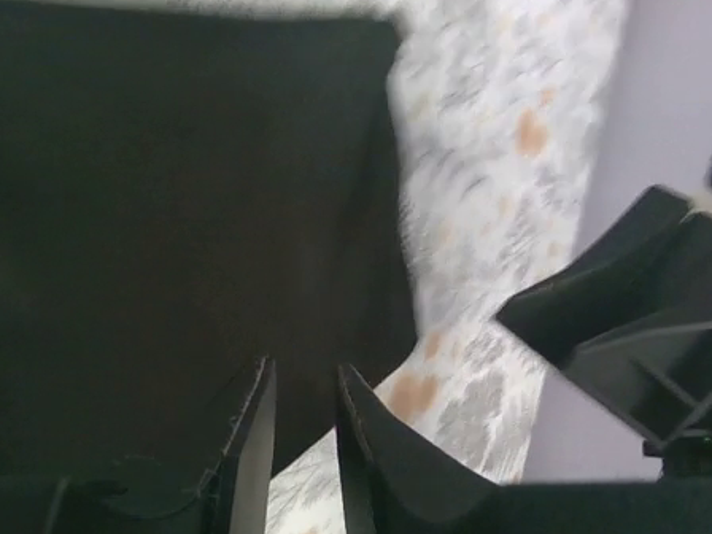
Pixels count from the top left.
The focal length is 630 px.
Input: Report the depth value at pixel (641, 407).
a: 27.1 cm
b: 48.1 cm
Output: a
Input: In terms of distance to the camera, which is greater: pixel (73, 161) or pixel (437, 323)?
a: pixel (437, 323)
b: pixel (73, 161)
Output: a
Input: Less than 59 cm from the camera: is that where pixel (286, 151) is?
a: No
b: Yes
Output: b
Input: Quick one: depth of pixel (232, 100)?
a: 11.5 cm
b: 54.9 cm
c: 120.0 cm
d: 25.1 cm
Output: d
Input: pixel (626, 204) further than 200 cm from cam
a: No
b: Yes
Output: a
